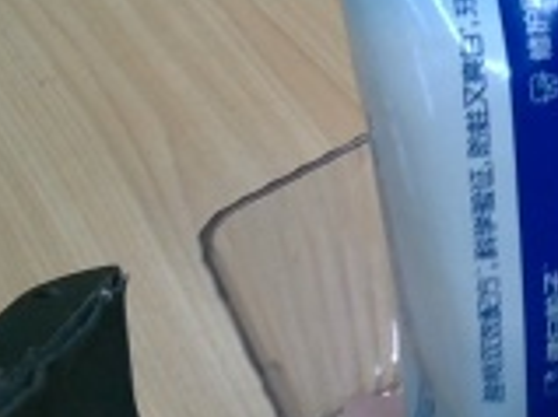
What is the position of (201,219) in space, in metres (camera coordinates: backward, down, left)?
(-0.276, 0.004, 0.026)

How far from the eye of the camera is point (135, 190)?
0.29 meters

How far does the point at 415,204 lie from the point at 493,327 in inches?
0.94

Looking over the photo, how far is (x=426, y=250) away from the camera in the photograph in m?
0.13

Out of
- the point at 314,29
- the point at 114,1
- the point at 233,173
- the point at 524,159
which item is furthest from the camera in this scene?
the point at 114,1

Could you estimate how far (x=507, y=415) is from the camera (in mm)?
122

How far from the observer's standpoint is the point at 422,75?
0.389 ft

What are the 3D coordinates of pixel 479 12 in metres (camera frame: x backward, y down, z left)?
(-0.112, -0.029, -0.030)

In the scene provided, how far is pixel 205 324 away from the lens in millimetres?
249

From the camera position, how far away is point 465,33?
114 millimetres

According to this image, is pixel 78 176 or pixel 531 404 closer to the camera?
pixel 531 404

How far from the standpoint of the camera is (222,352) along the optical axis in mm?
243

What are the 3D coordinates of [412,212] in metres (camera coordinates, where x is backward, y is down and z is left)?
(-0.126, 0.001, -0.023)

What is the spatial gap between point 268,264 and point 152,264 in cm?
12.2

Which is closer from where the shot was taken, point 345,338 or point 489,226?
point 489,226

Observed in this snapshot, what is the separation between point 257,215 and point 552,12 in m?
0.06

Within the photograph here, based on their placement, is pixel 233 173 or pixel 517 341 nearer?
pixel 517 341

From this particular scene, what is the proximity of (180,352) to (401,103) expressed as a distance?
0.482 feet

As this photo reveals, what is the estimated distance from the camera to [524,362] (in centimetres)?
12.0

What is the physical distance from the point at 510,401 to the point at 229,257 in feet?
0.19

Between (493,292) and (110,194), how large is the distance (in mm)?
194

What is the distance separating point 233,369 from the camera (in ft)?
0.78

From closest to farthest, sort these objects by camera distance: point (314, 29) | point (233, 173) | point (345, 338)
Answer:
point (345, 338) → point (233, 173) → point (314, 29)
